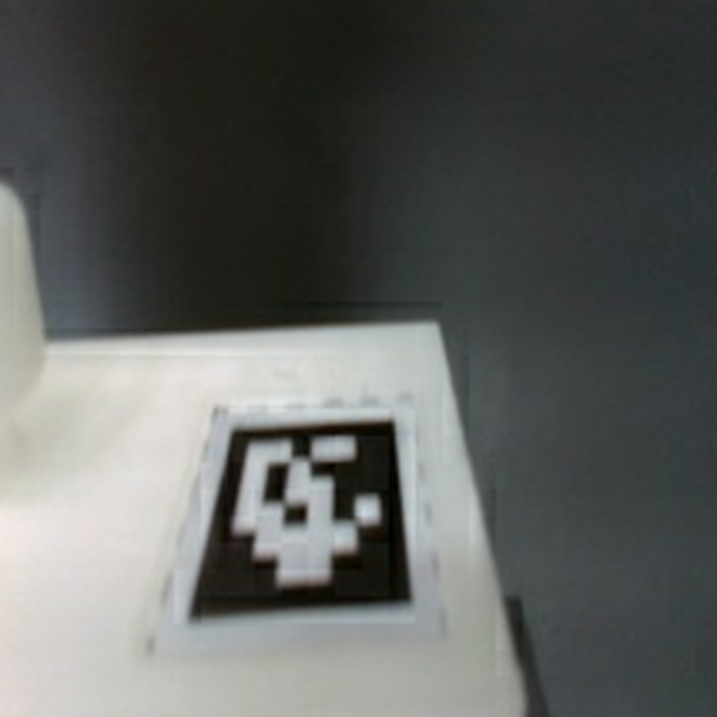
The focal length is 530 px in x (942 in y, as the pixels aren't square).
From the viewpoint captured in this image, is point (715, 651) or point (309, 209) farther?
point (715, 651)

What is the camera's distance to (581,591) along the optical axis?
0.533ft

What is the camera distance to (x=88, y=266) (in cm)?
13.2

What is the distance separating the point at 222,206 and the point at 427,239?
0.050 m

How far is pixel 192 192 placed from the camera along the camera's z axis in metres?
0.127

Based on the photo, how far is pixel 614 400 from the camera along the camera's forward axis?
0.145 meters

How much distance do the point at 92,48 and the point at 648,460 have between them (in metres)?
0.155

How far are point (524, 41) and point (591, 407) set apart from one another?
2.39 inches

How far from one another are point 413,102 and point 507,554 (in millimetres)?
82

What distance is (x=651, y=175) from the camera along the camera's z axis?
0.129m

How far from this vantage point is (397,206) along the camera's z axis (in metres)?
0.129

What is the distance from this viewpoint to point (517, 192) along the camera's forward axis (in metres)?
0.129

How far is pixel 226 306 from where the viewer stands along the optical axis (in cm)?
13.5

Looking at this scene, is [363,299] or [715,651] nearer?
[363,299]

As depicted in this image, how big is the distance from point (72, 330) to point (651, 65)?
0.477 ft

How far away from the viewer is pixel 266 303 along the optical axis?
0.443 feet

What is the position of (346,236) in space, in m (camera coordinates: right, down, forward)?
(-0.003, -0.017, 0.131)

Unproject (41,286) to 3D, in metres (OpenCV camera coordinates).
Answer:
(-0.079, -0.010, 0.133)

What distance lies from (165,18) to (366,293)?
0.058 m

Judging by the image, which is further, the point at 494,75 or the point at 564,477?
the point at 564,477

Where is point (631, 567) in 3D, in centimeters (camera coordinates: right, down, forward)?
(8.3, 3.6, 16.0)
